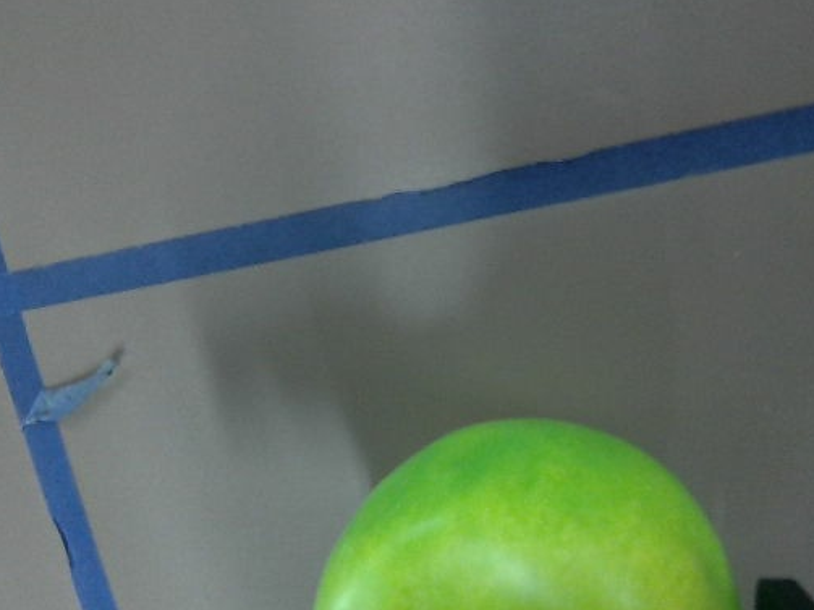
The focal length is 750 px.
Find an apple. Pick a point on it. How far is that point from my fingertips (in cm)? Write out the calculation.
Where the fingertips would meet: at (522, 598), depth ≈ 16.0 cm
Apple: at (529, 570), depth ≈ 13.7 cm
Forward = object depth − fingertip depth = 13.7 − 16.0 = -2.3 cm
Right of the fingertips ≈ 0.0 cm
Down from the fingertips ≈ -1.3 cm
Distance = √(forward² + right² + down²) = √((-2.3)² + 0.0² + (-1.3)²) = 2.6 cm
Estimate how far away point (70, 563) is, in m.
0.193
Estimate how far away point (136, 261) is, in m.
0.174
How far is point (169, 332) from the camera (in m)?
0.177
